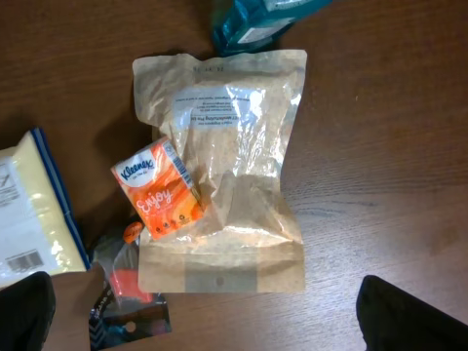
Should you shift left or right to be lined up with the packet seen at (219, 102)?
A. right
B. left
Answer: A
How far ahead along the tool axis is the packet seen at (219, 102) from the TCP?
A. 5.0 cm
B. 36.8 cm
C. 9.8 cm
D. 19.0 cm
Answer: D
gripper cam: up or down to line up with the packet seen at (219, 102)?
A. up
B. down
Answer: A
